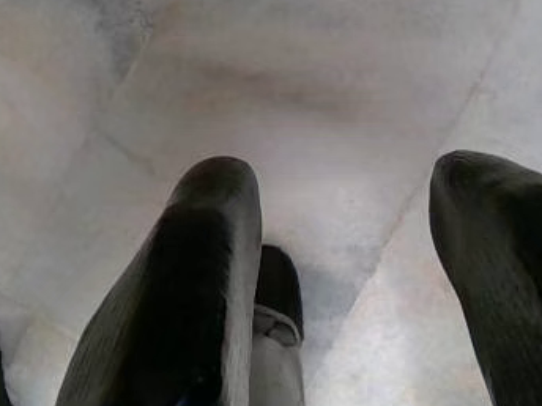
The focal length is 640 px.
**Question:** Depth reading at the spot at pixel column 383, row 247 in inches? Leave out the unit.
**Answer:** 26.1

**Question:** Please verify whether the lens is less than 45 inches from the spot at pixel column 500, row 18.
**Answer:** Yes.

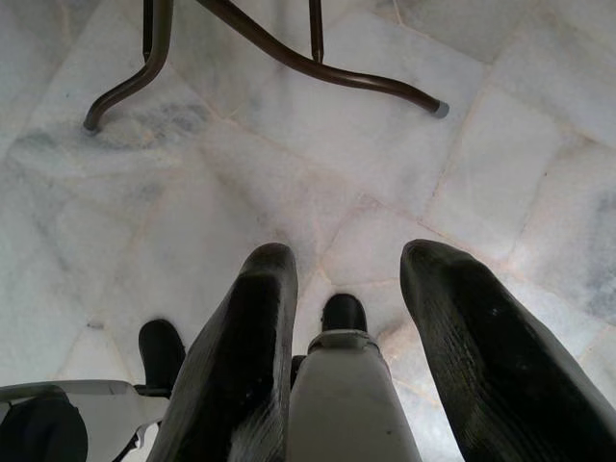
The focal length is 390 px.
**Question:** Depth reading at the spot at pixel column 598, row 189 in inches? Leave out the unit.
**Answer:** 24.7

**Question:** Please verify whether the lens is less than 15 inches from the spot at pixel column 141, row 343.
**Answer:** No.

